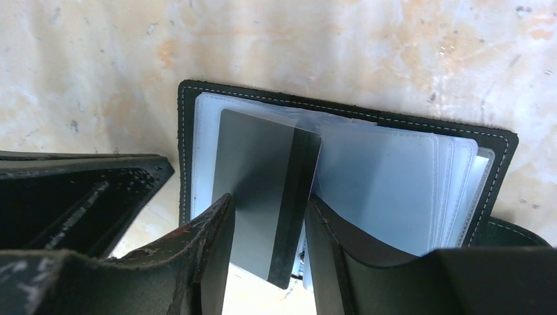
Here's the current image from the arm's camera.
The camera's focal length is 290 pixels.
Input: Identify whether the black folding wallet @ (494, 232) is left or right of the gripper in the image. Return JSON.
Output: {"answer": "right"}
